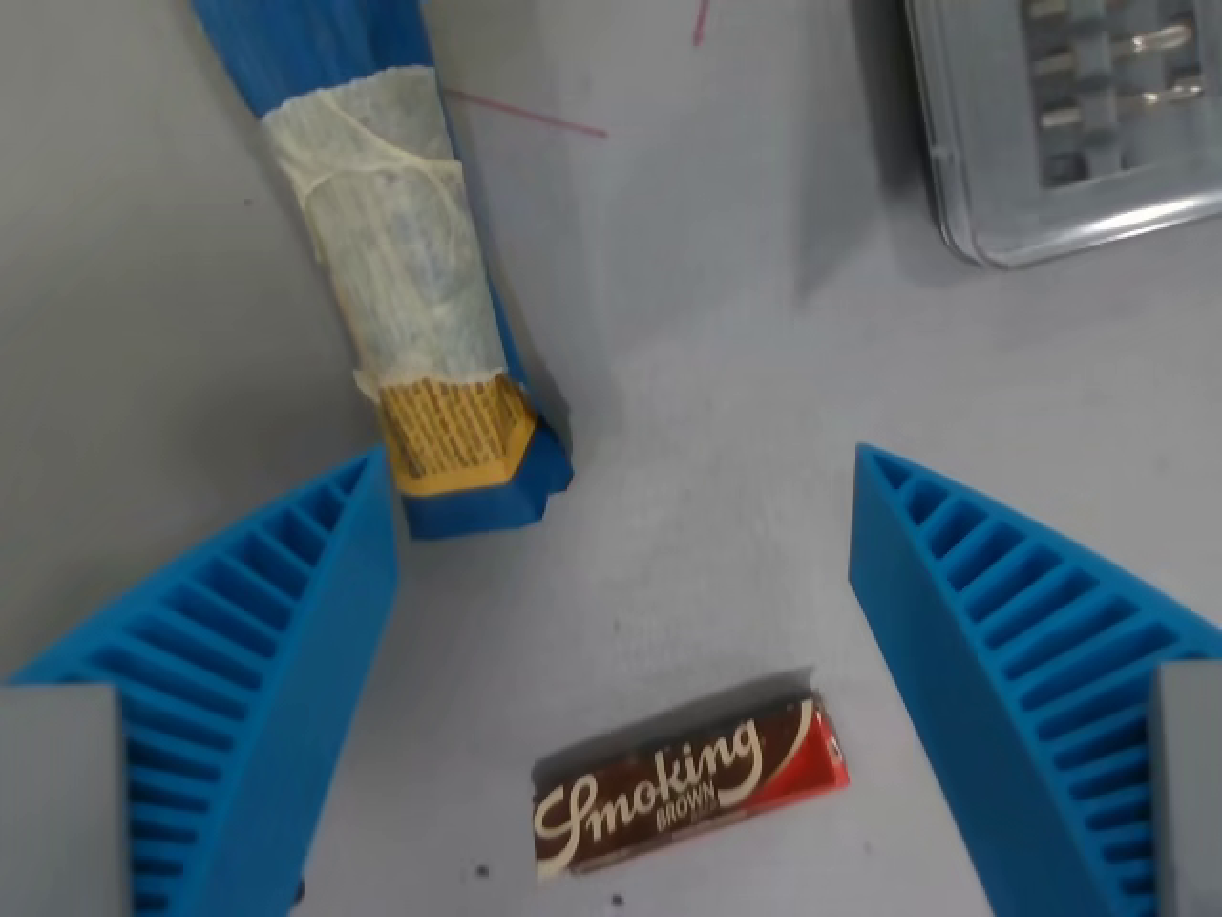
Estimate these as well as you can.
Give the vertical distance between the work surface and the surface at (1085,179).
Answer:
It's 1.6 cm up.
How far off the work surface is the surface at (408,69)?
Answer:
It's 2.7 cm up.
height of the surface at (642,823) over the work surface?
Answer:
Its height is 1.9 cm.
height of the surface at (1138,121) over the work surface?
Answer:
It's 1.6 cm up.
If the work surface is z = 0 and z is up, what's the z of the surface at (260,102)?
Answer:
It's 3.0 cm up.
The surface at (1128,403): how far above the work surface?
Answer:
Its height is 0.0 cm.
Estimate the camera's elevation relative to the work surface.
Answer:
The camera is at 24.0 cm.
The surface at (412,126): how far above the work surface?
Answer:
It's 2.9 cm up.
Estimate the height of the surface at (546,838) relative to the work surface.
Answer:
It's 1.6 cm up.
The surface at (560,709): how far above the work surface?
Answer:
Its height is 0.0 cm.
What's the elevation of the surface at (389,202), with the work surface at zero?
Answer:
It's 3.1 cm up.
